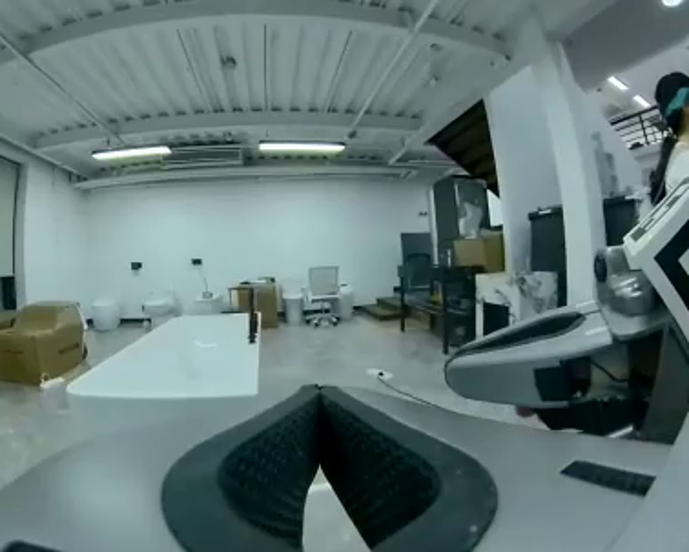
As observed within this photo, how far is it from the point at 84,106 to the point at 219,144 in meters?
2.01

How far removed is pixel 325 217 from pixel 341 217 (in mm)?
313

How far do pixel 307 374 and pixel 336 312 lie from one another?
213.5 cm

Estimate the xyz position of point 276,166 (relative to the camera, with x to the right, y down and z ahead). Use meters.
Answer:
(-1.155, -1.880, 4.419)

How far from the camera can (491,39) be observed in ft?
6.42

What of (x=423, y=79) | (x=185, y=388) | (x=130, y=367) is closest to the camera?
(x=185, y=388)

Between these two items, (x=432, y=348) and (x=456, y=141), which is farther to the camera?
(x=456, y=141)

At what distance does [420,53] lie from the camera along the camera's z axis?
2259 millimetres

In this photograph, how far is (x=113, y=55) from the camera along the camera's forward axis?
1551 mm

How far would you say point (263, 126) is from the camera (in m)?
3.17

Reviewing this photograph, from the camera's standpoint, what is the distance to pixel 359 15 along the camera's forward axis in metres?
1.61

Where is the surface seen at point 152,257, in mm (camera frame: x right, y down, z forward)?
(-3430, -289, 4263)

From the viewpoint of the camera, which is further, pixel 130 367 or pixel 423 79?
pixel 423 79

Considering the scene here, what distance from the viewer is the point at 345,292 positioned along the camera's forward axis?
15.114 feet

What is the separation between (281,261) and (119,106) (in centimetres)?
345.4

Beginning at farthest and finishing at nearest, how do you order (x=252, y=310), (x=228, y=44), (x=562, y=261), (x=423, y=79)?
(x=423, y=79) > (x=562, y=261) > (x=228, y=44) > (x=252, y=310)

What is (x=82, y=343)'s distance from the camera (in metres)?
2.26

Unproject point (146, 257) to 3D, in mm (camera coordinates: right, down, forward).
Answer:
(-3535, -287, 4236)

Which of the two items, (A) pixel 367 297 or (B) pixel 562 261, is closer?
(B) pixel 562 261

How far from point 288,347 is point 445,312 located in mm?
1847

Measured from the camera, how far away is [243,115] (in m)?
3.05

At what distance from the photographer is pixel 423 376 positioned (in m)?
2.28

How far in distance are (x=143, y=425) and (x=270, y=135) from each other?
13.335 ft
